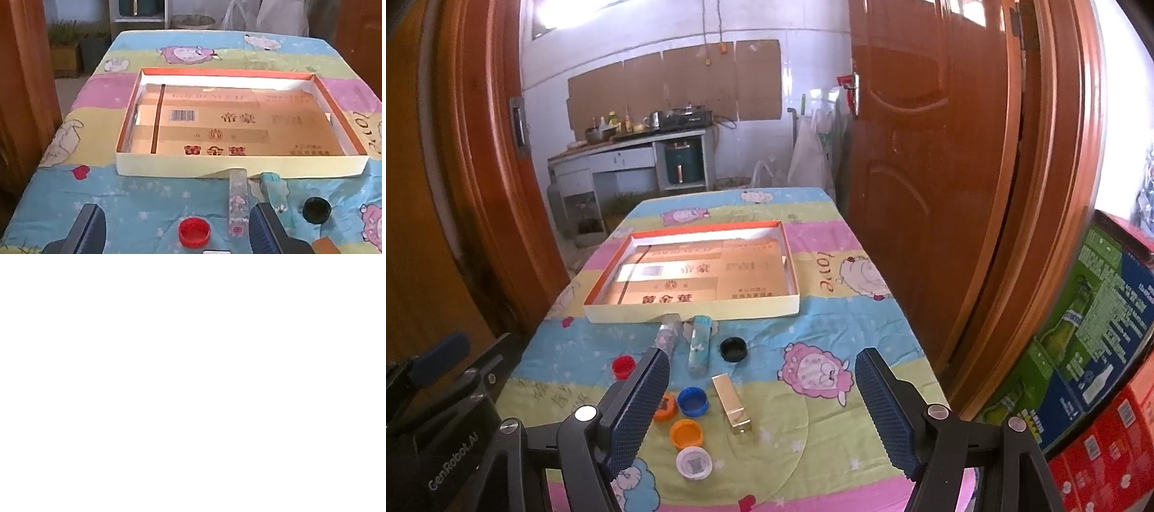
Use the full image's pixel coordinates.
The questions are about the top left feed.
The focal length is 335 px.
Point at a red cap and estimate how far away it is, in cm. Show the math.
Position in the image: (194, 230)
Endpoints: (177, 232), (211, 232)
Apparent size = 211 - 177 = 34 px
Physical size: about 3.1 cm
Depth = focal length * physical size / apparent size = 335 * 3.1 / 34 = 30.5 cm
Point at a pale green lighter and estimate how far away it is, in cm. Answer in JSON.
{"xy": [274, 186], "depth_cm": 35.0}
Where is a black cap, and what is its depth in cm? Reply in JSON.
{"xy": [317, 210], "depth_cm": 31.8}
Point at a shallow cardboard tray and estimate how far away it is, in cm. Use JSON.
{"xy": [240, 161], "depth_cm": 36.2}
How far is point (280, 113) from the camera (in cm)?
47.6
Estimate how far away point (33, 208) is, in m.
0.327
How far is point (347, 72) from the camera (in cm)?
64.9
